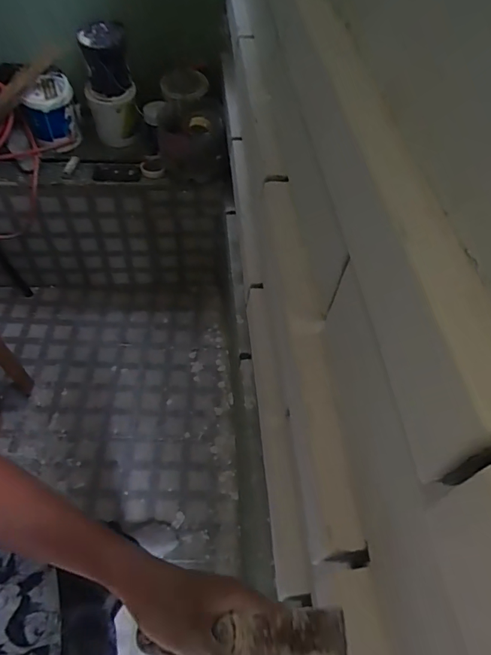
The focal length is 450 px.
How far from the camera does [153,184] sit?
1.59 metres

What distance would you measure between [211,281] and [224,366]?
438 mm

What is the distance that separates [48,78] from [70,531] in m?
1.52

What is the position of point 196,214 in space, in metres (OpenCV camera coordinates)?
(-0.182, -0.415, 1.653)

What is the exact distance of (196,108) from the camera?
1.56 meters

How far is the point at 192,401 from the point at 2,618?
4.272ft

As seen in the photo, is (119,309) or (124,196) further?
(119,309)

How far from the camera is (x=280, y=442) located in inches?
31.00

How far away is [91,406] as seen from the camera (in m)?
1.63

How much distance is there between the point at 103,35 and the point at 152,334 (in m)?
1.04

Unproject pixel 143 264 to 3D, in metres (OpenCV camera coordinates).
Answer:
(-0.416, -0.255, 1.831)

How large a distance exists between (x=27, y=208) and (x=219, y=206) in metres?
0.67

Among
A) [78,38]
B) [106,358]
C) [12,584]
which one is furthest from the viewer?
[106,358]

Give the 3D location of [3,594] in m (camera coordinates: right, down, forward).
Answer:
(-0.229, 0.253, 0.425)

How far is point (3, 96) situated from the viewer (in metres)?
1.44

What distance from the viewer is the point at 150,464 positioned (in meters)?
1.53

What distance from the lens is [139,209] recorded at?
1.64 m

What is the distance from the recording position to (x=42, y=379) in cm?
168.3

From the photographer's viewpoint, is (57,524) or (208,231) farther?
(208,231)

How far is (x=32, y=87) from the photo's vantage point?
1.43 meters

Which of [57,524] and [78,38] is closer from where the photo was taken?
[57,524]

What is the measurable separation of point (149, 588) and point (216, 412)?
52.70 inches

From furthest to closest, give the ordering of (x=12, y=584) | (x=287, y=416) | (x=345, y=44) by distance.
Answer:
1. (x=345, y=44)
2. (x=287, y=416)
3. (x=12, y=584)
